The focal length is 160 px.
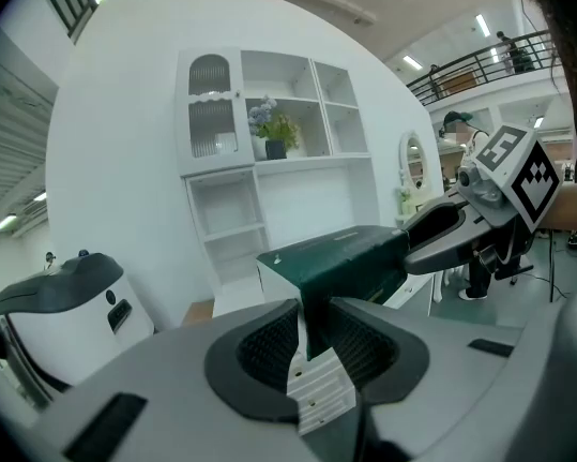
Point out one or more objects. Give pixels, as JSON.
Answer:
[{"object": "pack", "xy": [338, 257]}]

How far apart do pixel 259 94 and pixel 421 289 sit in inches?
56.95

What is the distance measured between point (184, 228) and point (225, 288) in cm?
39.0

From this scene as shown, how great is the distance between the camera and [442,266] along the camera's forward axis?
10.6cm

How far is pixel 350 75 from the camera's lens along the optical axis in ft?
2.481

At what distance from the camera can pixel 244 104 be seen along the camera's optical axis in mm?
590

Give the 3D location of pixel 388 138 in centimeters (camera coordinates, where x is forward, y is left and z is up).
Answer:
(123.4, -93.7, 88.9)

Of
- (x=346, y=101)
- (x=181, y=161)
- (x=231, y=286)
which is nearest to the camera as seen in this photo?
(x=181, y=161)

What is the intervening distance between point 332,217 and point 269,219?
1.467ft

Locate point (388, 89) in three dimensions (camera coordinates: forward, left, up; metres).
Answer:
(1.207, -1.055, 1.571)

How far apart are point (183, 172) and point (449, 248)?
29.71 inches

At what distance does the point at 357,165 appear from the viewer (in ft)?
3.236

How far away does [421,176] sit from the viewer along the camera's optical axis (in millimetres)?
1453

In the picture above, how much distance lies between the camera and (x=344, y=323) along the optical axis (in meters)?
0.092

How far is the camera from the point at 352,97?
800 millimetres

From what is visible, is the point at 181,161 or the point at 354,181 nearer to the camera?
the point at 181,161

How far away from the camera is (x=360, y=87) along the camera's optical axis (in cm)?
107.7
